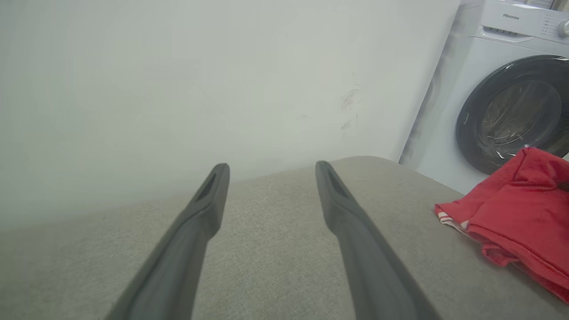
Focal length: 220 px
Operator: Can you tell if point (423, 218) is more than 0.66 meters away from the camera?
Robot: No.
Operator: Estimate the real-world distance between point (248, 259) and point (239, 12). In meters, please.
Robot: ~0.45 meters.
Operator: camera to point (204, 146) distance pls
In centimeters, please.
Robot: ~50 centimeters.
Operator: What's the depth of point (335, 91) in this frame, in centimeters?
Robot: ~67 centimeters.
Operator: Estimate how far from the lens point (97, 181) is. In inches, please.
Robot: ~16 inches.
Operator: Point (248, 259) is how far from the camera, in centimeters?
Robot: ~23 centimeters.
